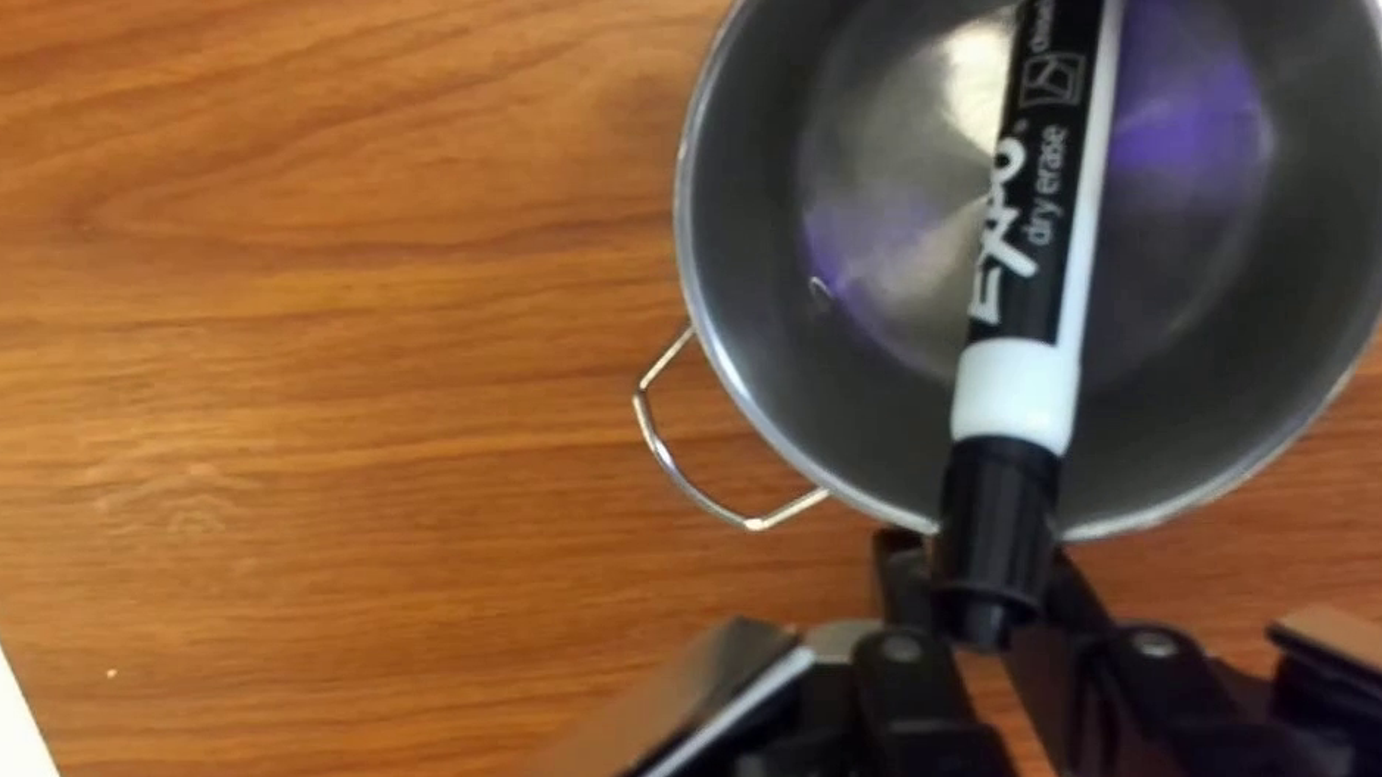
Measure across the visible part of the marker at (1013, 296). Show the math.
Physical size ≈ 1.7 cm
Endpoints: (973, 291), (1089, 307)
Apparent size = √((1089 - 973)² + (307 - 291)²) = 117 px
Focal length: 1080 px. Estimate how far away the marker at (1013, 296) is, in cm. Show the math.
Distance from the camera = focal length × physical size / apparent size = 1080 × 1.7 / 117 = 15.7 cm
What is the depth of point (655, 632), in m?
0.27
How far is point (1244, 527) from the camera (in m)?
0.23
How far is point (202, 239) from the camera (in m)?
0.25
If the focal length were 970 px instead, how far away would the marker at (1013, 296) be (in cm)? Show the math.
Distance from the camera = focal length × physical size / apparent size = 970 × 1.7 / 117 = 14.1 cm
